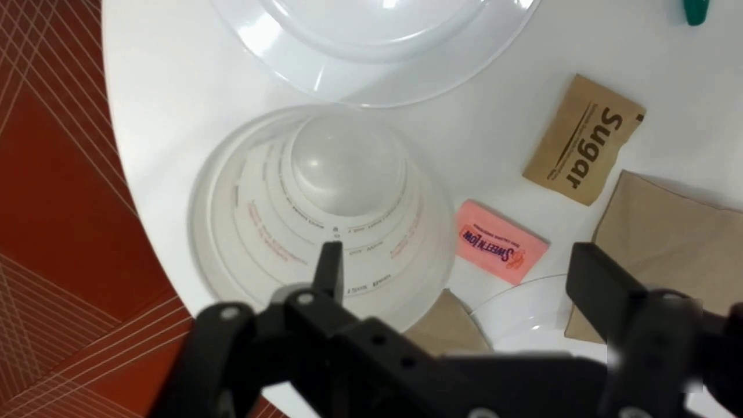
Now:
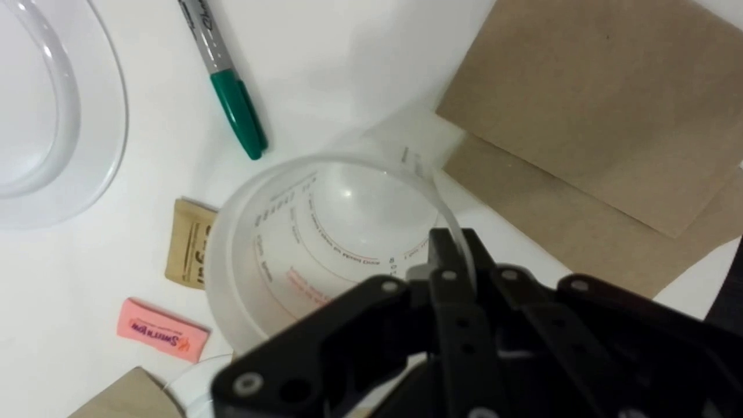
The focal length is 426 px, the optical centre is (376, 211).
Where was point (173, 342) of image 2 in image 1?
[505, 257]
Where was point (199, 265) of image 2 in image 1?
[580, 157]
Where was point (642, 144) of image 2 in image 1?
out of view
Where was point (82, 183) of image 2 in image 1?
[475, 49]
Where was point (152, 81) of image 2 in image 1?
out of view
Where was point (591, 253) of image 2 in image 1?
out of view
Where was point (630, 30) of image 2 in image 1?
out of view
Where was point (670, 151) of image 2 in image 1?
out of view
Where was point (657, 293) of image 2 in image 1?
out of view
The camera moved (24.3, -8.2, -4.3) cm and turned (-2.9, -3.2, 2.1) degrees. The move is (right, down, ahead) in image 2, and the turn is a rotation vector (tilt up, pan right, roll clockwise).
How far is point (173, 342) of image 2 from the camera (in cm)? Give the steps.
Match in image 1: (505, 257)
Lens distortion: small
With the camera's turn undone = (505, 257) rotated by (2.9, 3.2, -2.1) degrees = (532, 231)
Shift in x = 532 − 173 = 359 px
Pixels from centre = 532 − 376 = 156 px
Depth = (focal length × move right − pixels from centre × move ahead) / shift = (426 × 24.3 − 156 × (-4.3)) / 359 = (10351.8 − (-670.8)) / 359 = 11022.6 / 359 = 30.7 cm
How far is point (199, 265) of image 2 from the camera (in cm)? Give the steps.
Match in image 1: (580, 157)
Lens distortion: small
With the camera's turn undone = (580, 157) rotated by (2.9, 3.2, -2.1) degrees = (609, 125)
Shift in x = 609 − 199 = 410 px
Pixels from centre = 609 − 376 = 233 px
Depth = (focal length × move right − pixels from centre × move ahead) / shift = (426 × 24.3 − 233 × (-4.3)) / 410 = (10351.8 − (-1001.9)) / 410 = 11353.7 / 410 = 27.7 cm
